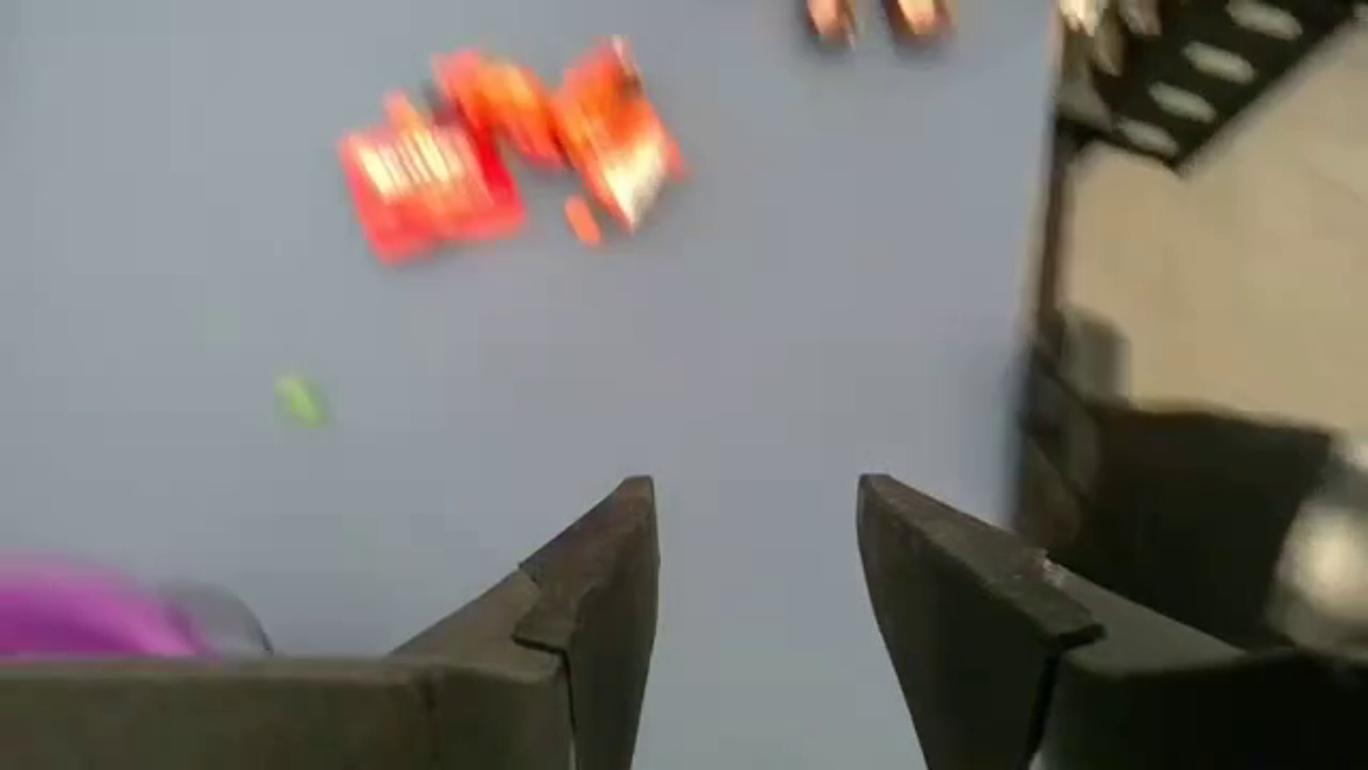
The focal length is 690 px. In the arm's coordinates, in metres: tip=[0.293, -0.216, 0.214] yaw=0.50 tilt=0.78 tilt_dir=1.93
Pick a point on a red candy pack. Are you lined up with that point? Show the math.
Red candy pack: pixel (434, 191)
Going straight down, the gripper lands at: (648, 632)
Offset right in the image ~ -0.125 m
Offset up in the image ~ 0.231 m
Image right, in the arm's axes = (cos(yaw), sin(yaw)) = (cos(0.50), sin(0.50)) = (0.878, 0.479)
Image up, in the arm's axes = (-sin(yaw), cos(yaw)) = (-0.479, 0.878)
Move = offset right * image right + offset up * image up = -0.125 * (0.878, 0.479) + 0.231 * (-0.479, 0.878) = (-0.220, 0.143) m
Target = tip + move = (0.293, -0.216) + (-0.220, 0.143) = (0.073, -0.073) m
Length of the move = sqrt((-0.220)**2 + 0.143**2) = 0.262 m
Lined up (within 0.02 m)? 0.262 >= 0.02, so no
